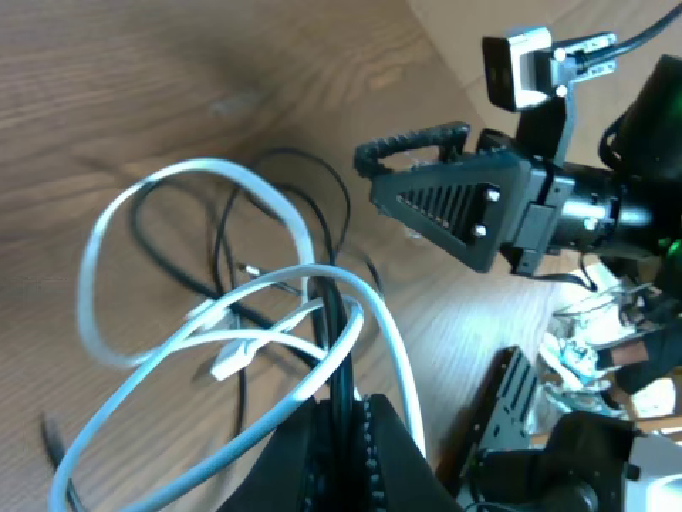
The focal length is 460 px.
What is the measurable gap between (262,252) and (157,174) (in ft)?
0.36

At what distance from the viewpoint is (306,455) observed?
68mm

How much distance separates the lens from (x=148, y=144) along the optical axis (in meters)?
0.39

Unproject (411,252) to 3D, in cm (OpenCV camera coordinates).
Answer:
(8.6, -0.4, 56.9)

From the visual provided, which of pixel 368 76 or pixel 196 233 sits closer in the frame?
pixel 196 233

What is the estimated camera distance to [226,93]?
1.519 ft

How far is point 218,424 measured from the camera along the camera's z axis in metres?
0.34

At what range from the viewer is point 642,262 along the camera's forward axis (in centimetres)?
29.5

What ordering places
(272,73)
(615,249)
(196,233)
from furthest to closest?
(272,73), (196,233), (615,249)

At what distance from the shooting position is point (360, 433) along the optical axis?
83mm

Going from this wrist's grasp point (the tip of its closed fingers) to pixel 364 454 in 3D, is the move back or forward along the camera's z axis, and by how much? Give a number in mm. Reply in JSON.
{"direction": "back", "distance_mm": 17}

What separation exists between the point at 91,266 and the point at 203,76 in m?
0.23

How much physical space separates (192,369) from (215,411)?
1.41 inches

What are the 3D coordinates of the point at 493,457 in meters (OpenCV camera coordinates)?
(0.147, 0.194, 0.442)

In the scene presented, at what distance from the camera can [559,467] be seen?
37.0 cm

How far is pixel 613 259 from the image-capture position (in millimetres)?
323

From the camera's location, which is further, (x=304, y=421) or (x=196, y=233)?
(x=196, y=233)

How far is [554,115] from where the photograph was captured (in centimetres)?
25.4

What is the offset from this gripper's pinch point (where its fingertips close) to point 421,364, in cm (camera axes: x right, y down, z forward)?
(8.9, 8.6, 41.3)

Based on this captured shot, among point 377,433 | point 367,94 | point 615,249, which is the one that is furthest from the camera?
point 367,94

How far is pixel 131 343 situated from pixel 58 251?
7.9 cm

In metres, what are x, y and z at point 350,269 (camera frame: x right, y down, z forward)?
(0.010, 0.014, 0.489)

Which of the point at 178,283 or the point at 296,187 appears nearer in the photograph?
the point at 178,283

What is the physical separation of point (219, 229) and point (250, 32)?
258 mm

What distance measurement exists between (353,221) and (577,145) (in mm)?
515

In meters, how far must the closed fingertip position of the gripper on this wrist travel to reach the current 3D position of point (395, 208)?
0.17

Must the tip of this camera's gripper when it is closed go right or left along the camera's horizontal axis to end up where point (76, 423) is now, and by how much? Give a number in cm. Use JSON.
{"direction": "left", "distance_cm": 16.3}
